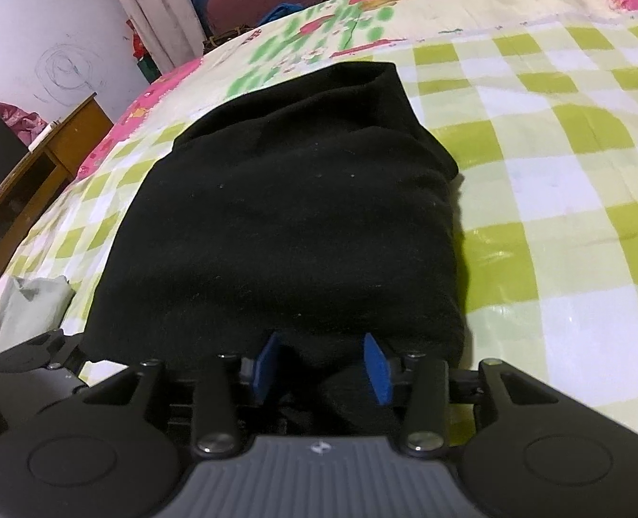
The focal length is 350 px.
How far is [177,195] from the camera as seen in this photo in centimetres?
20.2

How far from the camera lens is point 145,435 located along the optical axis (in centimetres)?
5.4

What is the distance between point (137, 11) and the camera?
6.090 ft

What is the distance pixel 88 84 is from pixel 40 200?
3.589 feet

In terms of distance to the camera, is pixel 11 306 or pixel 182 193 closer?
pixel 182 193

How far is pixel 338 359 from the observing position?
0.450ft

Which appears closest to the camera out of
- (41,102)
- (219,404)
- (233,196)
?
(219,404)

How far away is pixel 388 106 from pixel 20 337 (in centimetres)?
46.0

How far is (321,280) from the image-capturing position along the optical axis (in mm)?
154

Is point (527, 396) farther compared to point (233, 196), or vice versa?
point (233, 196)

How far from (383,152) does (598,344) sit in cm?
14.7

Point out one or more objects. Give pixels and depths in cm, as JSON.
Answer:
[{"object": "wooden cabinet", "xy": [30, 188], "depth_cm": 108.6}]

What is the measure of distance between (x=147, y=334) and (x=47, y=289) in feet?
0.989

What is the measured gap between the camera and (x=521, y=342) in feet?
0.464

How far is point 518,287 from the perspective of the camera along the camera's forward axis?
15.8 centimetres

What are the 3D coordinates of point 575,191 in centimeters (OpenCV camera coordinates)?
(15.4, -4.0, 17.3)

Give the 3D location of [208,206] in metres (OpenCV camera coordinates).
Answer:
(-0.061, -0.029, 0.191)

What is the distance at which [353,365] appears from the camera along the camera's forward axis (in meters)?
0.138
